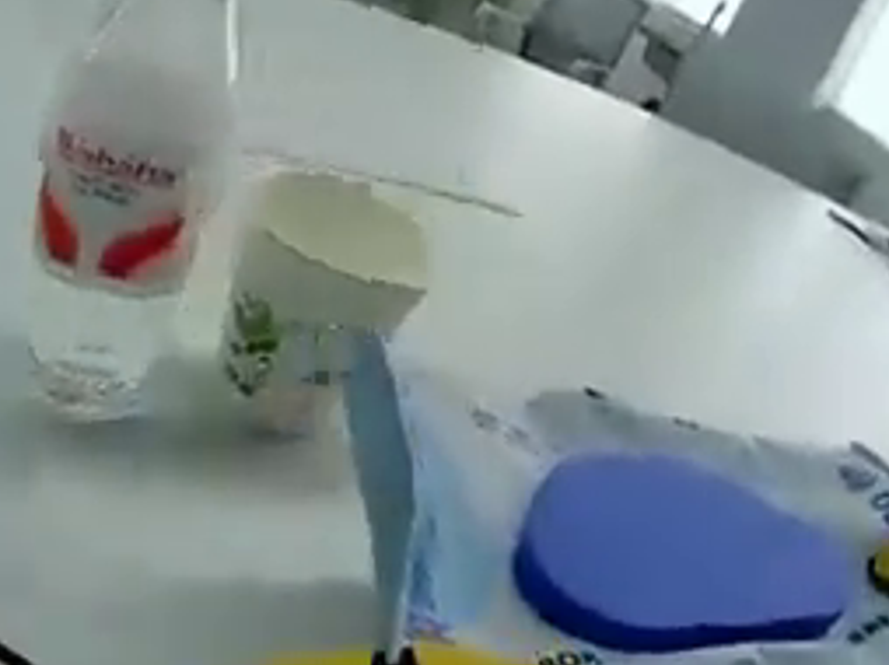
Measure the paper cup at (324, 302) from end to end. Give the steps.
True size ~ 9.5 cm
Opposite edges: (296, 432), (351, 183)
Size in the image = sqrt((351 - 296)**2 + (432 - 183)**2) = 255 px
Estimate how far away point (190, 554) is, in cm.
21.9
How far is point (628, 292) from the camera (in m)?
0.517
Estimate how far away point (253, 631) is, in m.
0.206
